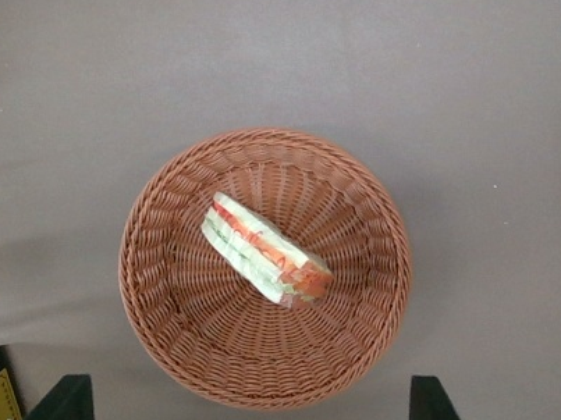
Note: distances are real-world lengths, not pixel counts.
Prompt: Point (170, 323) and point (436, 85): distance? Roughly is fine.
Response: I get 38 cm.

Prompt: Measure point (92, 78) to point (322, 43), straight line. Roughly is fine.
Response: About 24 cm apart.

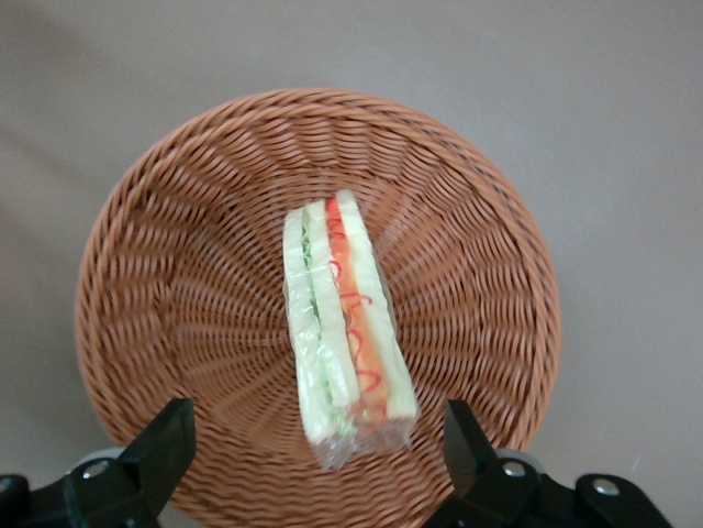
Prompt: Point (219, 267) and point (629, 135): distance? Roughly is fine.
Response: I get 29 cm.

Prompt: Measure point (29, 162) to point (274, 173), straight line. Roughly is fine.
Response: About 18 cm apart.

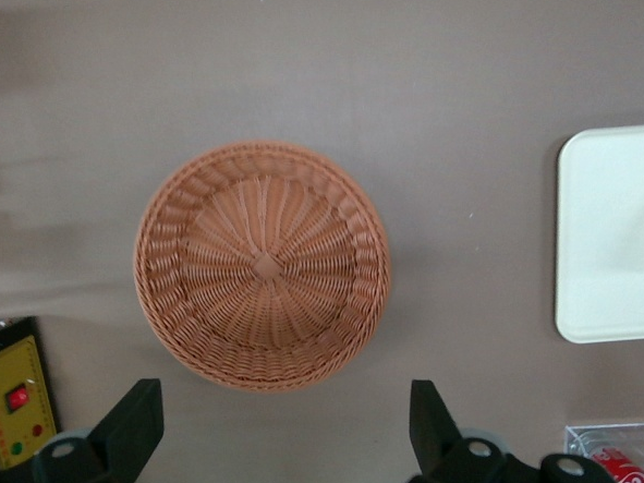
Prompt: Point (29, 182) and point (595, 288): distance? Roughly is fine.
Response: I get 72 cm.

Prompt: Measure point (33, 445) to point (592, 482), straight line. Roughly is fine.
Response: About 63 cm apart.

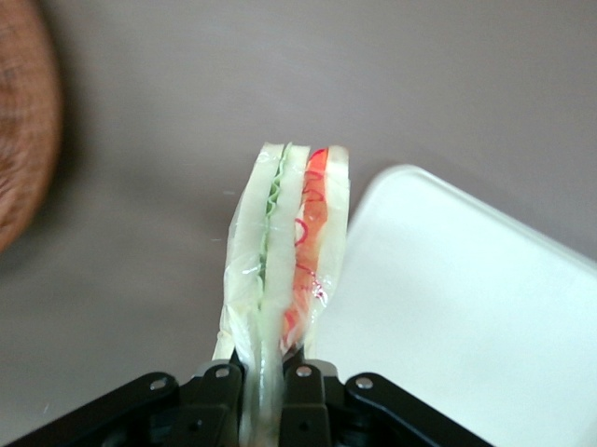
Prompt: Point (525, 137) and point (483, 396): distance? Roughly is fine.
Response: I get 26 cm.

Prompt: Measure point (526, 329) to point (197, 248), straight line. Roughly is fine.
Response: About 33 cm apart.

